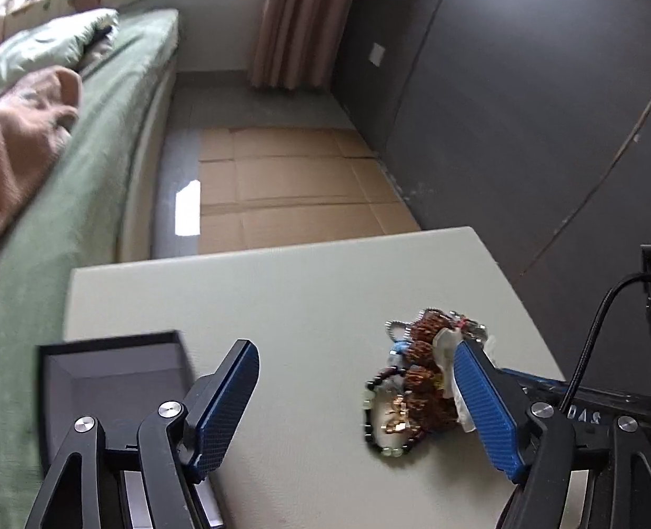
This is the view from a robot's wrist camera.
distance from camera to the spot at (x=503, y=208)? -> 69.3 cm
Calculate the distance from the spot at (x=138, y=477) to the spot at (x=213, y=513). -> 7.5 cm
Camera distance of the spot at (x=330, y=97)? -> 156.5 cm
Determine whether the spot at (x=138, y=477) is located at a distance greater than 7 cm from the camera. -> yes
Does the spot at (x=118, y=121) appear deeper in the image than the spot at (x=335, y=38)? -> no
